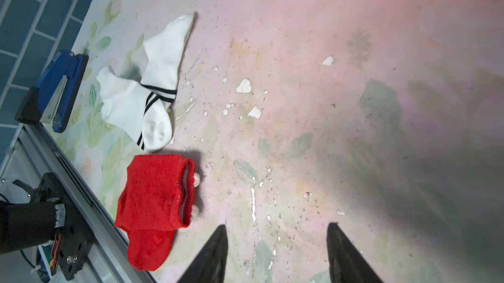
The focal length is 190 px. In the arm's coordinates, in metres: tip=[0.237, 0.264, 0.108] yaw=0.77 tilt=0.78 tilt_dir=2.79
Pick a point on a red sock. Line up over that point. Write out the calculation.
Red sock: pixel (154, 191)
Where the gripper would land: (312, 202)
Offset right in the image ≈ -0.192 m
Offset up in the image ≈ 0.001 m
Image right, in the arm's axes = (cos(yaw), sin(yaw)) = (cos(0.77), sin(0.77)) = (0.718, 0.696)
Image up, in the arm's axes = (-sin(yaw), cos(yaw)) = (-0.696, 0.718)
Move = offset right × image right + offset up × image up = -0.192 × (0.718, 0.696) + 0.001 × (-0.696, 0.718) = (-0.139, -0.133) m
Goal = tip + move = (0.237, 0.264) + (-0.139, -0.133) = (0.098, 0.131) m
Distance to move = √((-0.139)² + (-0.133)²) = 0.192 m
Lined up before moving (within 0.02 m)? 0.192 ≥ 0.02, so no
